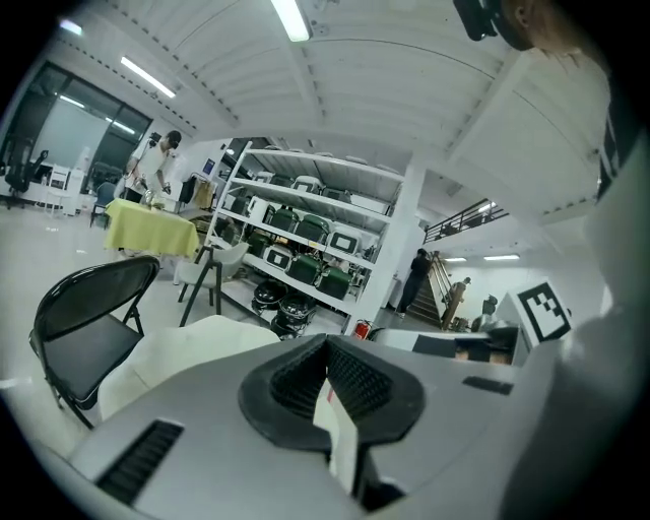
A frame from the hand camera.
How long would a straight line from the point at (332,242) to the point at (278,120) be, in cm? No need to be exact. 253
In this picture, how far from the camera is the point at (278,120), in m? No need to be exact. 2.08
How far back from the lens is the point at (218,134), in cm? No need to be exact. 256
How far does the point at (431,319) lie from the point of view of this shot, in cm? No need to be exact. 356
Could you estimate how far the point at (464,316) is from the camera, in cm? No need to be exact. 365
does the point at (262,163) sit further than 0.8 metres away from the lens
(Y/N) Y
